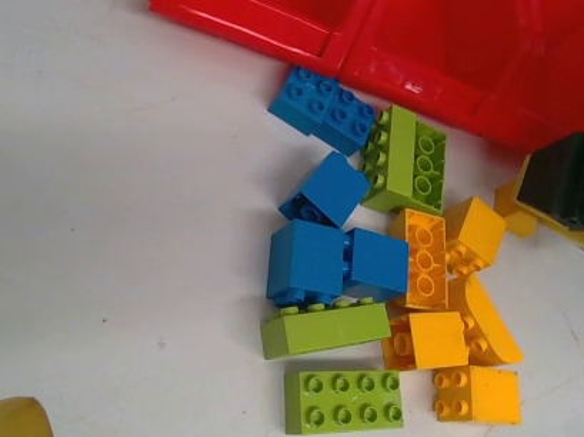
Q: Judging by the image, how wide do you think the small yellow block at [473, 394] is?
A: The small yellow block at [473, 394]: about 30 millimeters.
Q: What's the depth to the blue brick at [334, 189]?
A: Approximately 323 millimeters.
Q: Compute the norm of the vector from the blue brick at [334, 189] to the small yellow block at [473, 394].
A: That's roughly 144 millimeters.
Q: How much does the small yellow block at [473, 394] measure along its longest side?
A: 49 millimeters or so.
